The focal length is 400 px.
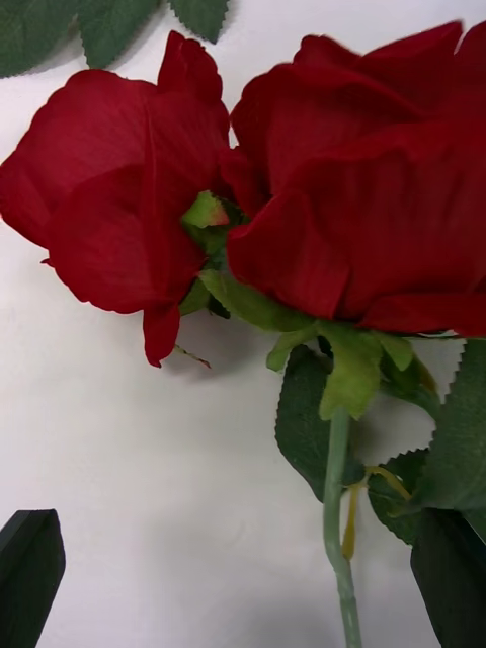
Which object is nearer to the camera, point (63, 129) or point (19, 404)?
point (63, 129)

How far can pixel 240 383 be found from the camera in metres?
0.155

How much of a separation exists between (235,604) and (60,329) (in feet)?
0.417

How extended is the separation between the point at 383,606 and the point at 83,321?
15.7 centimetres

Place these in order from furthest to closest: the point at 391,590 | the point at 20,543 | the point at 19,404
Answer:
the point at 19,404 > the point at 391,590 > the point at 20,543

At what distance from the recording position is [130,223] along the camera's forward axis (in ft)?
0.332

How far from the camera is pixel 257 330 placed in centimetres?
15.7

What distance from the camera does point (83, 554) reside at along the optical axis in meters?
0.153

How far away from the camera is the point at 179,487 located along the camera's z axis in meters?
0.153

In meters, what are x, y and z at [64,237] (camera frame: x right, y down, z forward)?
(-0.046, -0.023, 0.103)

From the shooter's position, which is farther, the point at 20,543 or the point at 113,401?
the point at 113,401

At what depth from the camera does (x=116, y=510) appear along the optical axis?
6.06 inches

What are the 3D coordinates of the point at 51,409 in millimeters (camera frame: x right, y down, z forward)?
(-77, 35, 161)

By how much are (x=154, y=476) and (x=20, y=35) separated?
0.202m

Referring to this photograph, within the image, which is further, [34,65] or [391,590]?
[34,65]

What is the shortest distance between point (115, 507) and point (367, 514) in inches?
3.77

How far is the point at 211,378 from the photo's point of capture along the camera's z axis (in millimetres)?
157

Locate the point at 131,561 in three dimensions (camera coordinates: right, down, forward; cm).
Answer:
(-4.2, 9.1, 15.1)

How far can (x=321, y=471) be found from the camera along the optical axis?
5.56 inches

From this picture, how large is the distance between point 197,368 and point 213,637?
0.327ft

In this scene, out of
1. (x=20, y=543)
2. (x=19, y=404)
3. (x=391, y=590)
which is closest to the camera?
(x=20, y=543)

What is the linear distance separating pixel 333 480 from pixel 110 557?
9.1 centimetres

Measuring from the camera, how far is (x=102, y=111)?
0.340 ft
